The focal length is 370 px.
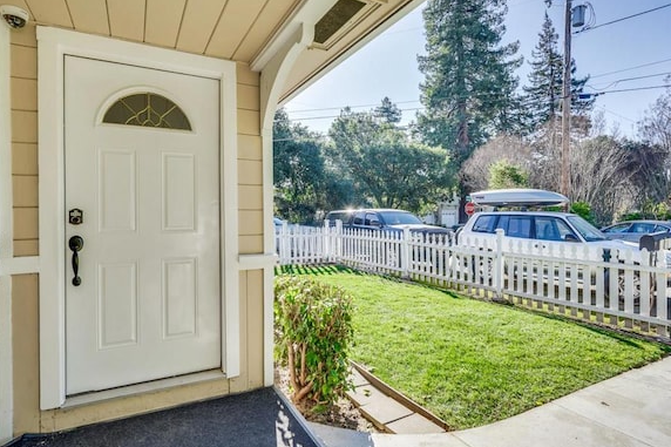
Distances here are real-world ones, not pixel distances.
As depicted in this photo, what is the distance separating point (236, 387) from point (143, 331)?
2.26ft

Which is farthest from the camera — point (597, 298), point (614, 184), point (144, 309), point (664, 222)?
point (614, 184)

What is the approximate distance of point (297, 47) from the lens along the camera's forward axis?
6.37 feet

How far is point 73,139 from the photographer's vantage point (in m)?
2.06

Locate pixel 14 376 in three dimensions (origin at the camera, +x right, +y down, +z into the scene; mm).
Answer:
(-1666, 791, 1917)

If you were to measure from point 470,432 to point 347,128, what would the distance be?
56.9 ft

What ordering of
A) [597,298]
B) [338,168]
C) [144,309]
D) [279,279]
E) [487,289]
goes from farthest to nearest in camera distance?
[338,168] → [487,289] → [597,298] → [279,279] → [144,309]

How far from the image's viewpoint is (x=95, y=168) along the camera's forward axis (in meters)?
2.11

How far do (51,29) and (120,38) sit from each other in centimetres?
32

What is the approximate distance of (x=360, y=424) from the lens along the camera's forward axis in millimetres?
2390

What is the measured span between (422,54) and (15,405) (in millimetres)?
21893

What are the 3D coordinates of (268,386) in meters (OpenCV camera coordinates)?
(-0.46, 1.10, 2.52)

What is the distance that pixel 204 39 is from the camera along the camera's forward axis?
2107mm

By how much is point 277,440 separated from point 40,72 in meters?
2.31

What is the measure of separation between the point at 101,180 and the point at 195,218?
0.56m

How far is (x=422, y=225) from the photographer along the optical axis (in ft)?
29.2

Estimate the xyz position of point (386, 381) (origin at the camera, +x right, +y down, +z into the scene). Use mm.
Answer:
(386, 1198, 2816)

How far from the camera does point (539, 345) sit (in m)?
3.58

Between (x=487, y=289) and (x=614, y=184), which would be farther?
(x=614, y=184)

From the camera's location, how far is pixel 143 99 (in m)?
2.24

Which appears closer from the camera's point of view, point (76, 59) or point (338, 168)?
point (76, 59)

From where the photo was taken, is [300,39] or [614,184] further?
[614,184]

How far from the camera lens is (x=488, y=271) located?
18.2 feet
